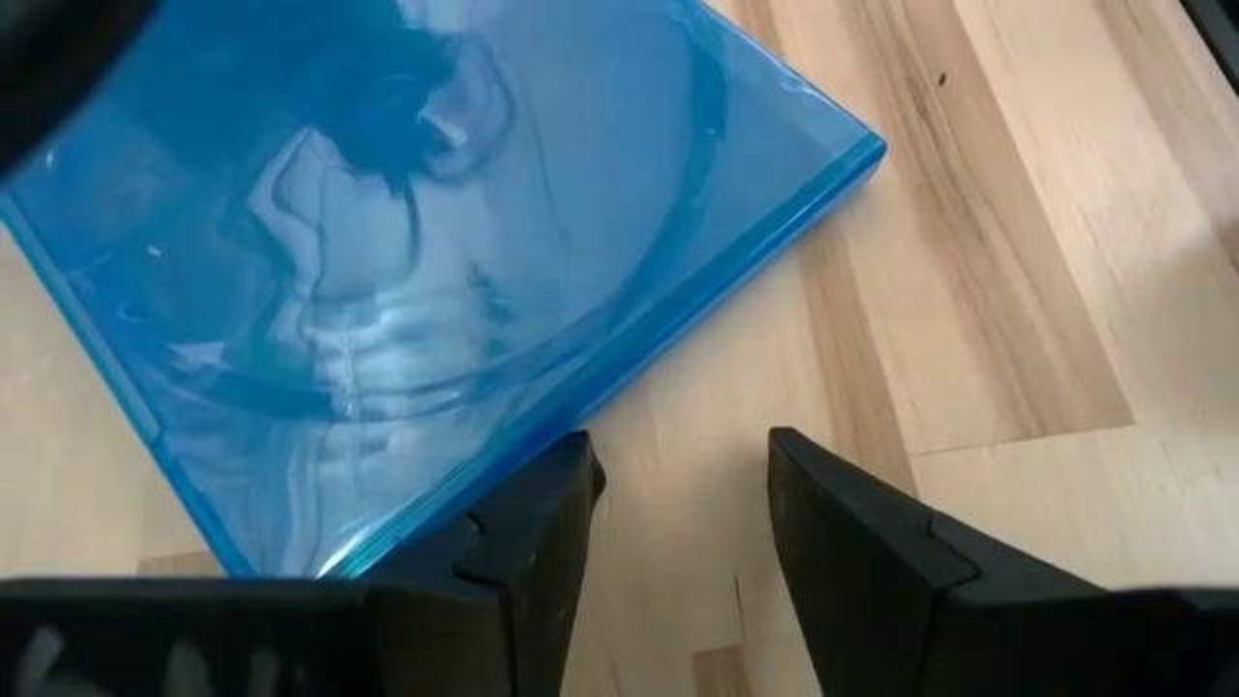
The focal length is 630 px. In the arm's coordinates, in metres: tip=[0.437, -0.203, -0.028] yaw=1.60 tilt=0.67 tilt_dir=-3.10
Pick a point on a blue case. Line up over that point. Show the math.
Blue case: pixel (384, 213)
Where the gripper would land: (680, 469)
Offset right in the picture ≈ -0.059 m
Offset up in the picture ≈ 0.053 m
Picture right, in the arm's axes = (cos(yaw), sin(yaw)) = (cos(1.60), sin(1.60)) = (-0.029, 1.000)
Picture up, in the arm's axes = (-sin(yaw), cos(yaw)) = (-1.000, -0.029)
Move = offset right × picture right + offset up × picture up = -0.059 × (-0.029, 1.000) + 0.053 × (-1.000, -0.029) = (-0.051, -0.061) m
Target = tip + move = (0.437, -0.203) + (-0.051, -0.061) = (0.386, -0.264) m
Length of the move = √((-0.051)² + (-0.061)²) = 0.080 m
Already lined up (within 0.02 m)? 0.080 ≥ 0.02, so no
